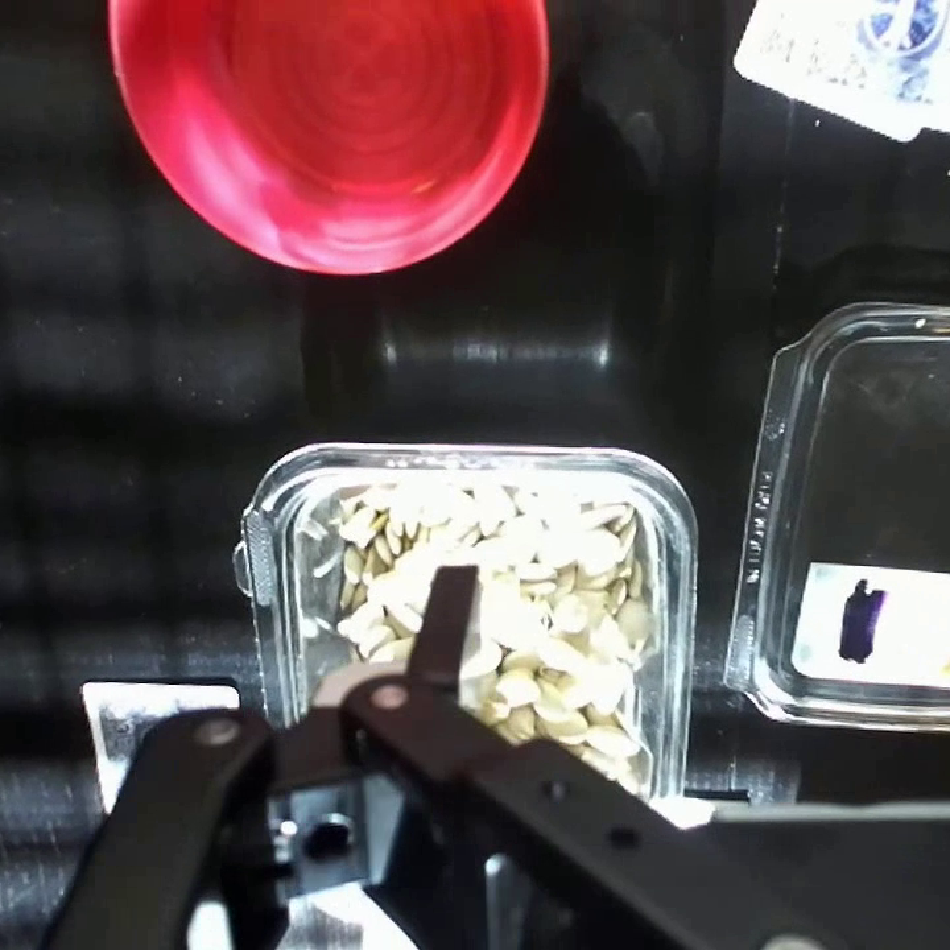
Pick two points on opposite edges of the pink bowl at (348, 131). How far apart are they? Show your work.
True size: about 12.1 cm
Edges: (139, 137), (536, 137)
Apparent size = 536 - 139 = 397 px
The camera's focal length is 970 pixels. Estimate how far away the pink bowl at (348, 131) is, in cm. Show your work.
Depth = focal length * true size / apparent size = 970 * 12.1 / 397 = 29.6 cm
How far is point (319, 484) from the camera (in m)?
0.323
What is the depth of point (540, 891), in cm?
8.5
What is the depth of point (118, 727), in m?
0.425
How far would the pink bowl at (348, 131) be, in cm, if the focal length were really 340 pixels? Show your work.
Depth = focal length * true size / apparent size = 340 * 12.1 / 397 = 10.4 cm
